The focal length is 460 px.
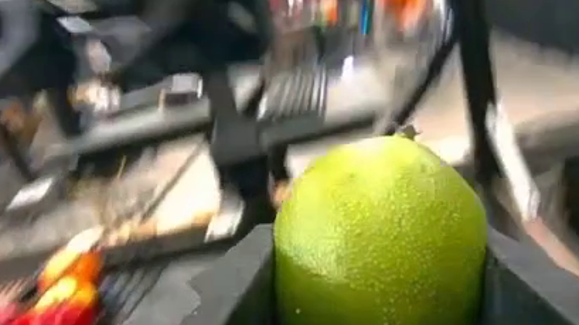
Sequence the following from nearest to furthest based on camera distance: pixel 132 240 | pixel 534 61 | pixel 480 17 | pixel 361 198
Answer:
1. pixel 361 198
2. pixel 480 17
3. pixel 132 240
4. pixel 534 61

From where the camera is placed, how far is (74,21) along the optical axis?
1.003ft

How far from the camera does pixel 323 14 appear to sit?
413.9cm

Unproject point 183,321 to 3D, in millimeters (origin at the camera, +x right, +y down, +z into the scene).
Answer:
(-14, 22, 63)

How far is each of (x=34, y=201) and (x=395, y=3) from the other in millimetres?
3472

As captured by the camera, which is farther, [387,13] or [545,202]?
[387,13]

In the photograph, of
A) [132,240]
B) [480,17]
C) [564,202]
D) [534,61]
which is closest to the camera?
[480,17]

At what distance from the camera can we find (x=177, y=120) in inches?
41.09

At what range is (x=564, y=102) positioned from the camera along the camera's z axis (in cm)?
303.3

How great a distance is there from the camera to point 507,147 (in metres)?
0.590

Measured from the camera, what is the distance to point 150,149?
1.068 metres

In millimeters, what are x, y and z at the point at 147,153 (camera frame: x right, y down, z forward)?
(-318, -21, 1073)

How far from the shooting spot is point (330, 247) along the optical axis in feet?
0.277

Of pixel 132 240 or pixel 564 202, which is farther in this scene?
pixel 132 240

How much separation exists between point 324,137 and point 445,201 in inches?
36.23

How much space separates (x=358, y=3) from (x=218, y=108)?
3.766 m

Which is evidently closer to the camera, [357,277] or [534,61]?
[357,277]

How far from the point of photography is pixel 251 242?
0.095m

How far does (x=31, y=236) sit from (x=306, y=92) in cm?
303.8

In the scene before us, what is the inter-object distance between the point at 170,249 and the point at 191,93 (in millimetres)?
522

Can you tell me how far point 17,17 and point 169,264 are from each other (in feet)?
1.541

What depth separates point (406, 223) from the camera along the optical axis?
0.083 metres

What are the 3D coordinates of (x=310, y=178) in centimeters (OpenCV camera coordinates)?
(0.5, 0.3, 9.5)
